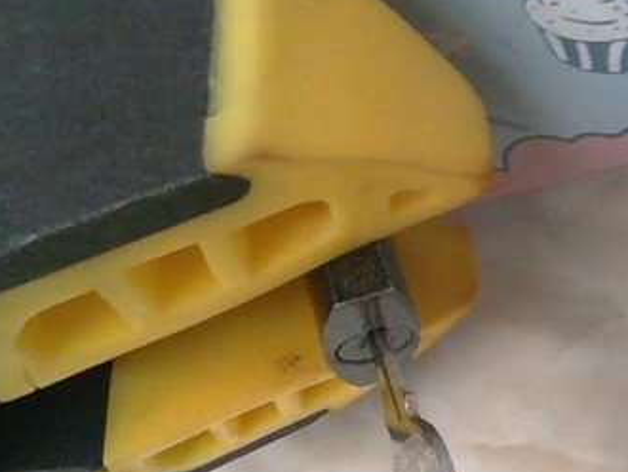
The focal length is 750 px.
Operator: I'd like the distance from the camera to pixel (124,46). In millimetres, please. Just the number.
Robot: 85
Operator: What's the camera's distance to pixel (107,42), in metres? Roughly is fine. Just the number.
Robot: 0.09
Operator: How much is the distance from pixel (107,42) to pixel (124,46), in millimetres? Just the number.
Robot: 2
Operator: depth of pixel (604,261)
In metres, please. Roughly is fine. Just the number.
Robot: 0.15
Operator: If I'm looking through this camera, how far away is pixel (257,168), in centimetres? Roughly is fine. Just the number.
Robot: 7
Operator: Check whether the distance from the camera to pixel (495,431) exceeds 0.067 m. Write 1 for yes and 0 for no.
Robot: 1
